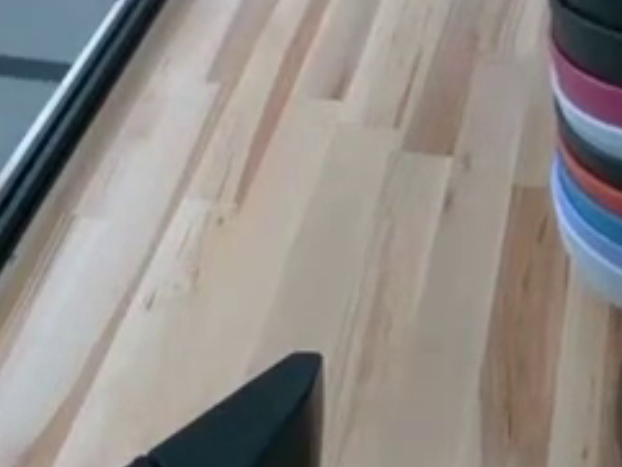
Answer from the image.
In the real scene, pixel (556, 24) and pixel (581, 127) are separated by 4.9cm, point to point.
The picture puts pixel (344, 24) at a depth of 69.9cm.
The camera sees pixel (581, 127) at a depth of 38.0cm.
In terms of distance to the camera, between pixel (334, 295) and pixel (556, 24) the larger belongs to pixel (334, 295).
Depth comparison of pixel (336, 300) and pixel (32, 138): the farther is pixel (32, 138).
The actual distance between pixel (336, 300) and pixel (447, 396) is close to 9.5cm.
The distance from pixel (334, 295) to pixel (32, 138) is 26.8cm.
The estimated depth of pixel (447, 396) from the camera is 46.9cm.
